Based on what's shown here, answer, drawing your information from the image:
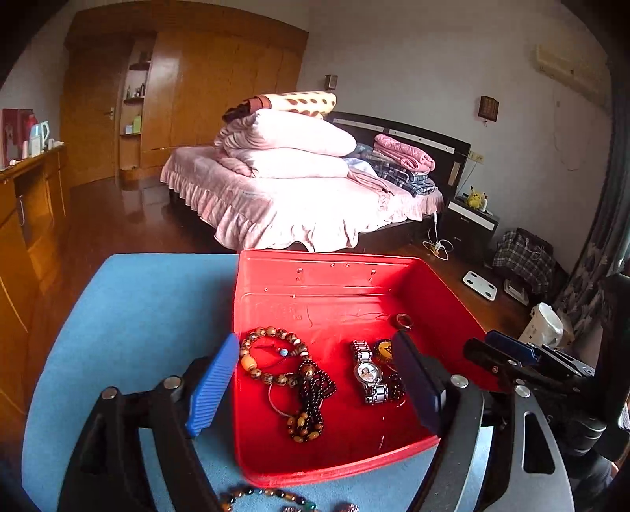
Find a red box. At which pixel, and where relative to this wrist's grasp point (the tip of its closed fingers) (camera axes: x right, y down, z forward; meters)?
(315, 275), offset (0.000, -0.025, 0.177)

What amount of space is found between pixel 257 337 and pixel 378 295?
0.624 ft

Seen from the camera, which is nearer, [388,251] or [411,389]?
[411,389]

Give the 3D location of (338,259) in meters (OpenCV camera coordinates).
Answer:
(0.029, -0.011, 0.302)

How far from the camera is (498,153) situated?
1619 mm

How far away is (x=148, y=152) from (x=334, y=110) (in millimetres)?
2506

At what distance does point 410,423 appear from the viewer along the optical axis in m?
0.184

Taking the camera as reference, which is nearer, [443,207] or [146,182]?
[443,207]

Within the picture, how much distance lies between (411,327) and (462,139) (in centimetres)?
245.5

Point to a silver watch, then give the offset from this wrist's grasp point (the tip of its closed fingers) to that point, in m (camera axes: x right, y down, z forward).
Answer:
(368, 372), offset (0.054, 0.071, 0.094)

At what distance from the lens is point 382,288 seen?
0.346 metres

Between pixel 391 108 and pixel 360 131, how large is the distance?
491 mm

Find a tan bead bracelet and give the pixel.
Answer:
[272,356]

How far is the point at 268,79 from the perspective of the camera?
2.736m

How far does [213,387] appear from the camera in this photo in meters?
0.078

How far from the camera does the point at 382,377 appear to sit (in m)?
0.223

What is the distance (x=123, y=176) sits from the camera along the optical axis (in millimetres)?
2284

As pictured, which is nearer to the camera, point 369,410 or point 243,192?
point 369,410

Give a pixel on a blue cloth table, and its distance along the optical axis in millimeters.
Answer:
[138,307], 237 millimeters

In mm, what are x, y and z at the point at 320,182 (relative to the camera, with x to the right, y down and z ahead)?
(28, -432, 1159)

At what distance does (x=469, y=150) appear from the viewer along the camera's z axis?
181.4cm

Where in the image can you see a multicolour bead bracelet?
(267, 498)

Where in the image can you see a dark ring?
(404, 321)
